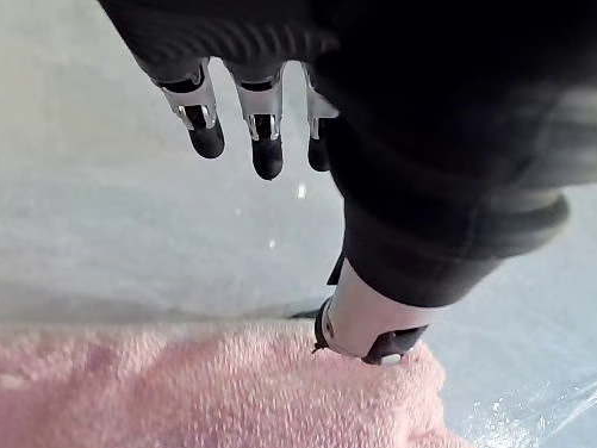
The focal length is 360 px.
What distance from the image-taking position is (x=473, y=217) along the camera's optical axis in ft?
0.19

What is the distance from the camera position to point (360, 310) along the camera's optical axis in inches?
3.71

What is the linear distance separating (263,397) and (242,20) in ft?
0.44

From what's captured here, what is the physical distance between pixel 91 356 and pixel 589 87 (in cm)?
18.1

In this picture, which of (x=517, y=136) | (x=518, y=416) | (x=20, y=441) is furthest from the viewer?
(x=518, y=416)

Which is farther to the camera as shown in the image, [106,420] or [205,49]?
[106,420]

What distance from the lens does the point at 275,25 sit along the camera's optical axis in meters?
0.07

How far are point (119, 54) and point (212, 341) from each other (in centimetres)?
21.3

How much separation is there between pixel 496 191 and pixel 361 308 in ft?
0.16

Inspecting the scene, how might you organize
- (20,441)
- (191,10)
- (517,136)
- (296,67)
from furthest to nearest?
(296,67) → (20,441) → (191,10) → (517,136)

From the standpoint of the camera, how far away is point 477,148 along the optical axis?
1.98 inches

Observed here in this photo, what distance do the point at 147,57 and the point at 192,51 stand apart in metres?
0.02

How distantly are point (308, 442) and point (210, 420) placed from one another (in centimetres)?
3.9

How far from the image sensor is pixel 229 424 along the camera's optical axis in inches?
5.60

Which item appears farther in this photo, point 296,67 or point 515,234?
point 296,67

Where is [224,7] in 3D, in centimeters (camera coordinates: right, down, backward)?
(-1.4, -4.0, -6.6)

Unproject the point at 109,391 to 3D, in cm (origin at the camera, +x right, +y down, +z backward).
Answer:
(-7.6, 6.8, -14.9)

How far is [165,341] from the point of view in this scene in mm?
164

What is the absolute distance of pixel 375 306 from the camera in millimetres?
89

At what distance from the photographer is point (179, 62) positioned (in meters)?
0.10

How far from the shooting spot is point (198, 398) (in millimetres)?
148

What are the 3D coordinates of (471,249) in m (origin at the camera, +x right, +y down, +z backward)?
(0.030, 0.004, -0.061)
